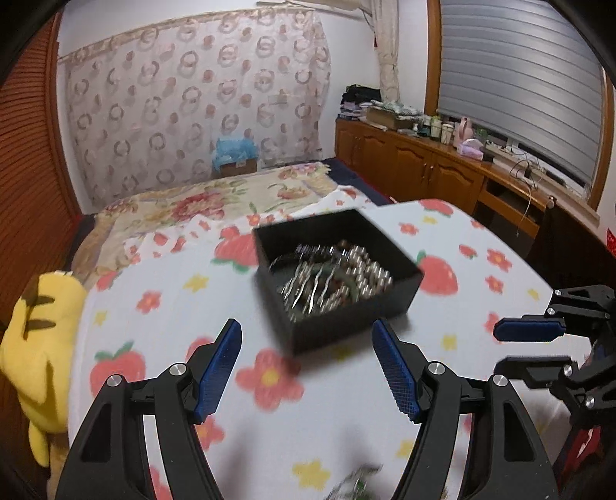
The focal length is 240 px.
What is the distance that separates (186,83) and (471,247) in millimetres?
2064

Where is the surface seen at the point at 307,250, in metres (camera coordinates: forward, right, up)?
(0.261, 0.000, 0.013)

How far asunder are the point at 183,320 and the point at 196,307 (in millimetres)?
20

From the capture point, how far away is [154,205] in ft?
3.335

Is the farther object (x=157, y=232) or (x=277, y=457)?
(x=157, y=232)

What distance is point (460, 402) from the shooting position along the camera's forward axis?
2.10 inches

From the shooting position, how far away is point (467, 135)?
44.33 inches

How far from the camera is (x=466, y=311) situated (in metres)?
0.230

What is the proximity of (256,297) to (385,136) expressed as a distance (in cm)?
175.8

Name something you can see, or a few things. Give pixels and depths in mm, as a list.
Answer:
- strawberry-print cloth [162,308]: 229 mm
- black box [347,319]: 186 mm

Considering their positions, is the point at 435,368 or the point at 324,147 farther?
the point at 324,147

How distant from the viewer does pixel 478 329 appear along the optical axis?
210 millimetres

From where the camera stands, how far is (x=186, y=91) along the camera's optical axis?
4.310 feet

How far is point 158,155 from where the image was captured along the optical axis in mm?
1522

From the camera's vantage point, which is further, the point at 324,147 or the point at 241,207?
the point at 324,147

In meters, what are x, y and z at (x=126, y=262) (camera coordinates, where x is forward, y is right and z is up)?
(0.663, -0.647, -0.004)

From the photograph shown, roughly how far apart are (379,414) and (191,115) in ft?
6.861

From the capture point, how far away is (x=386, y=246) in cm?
24.1
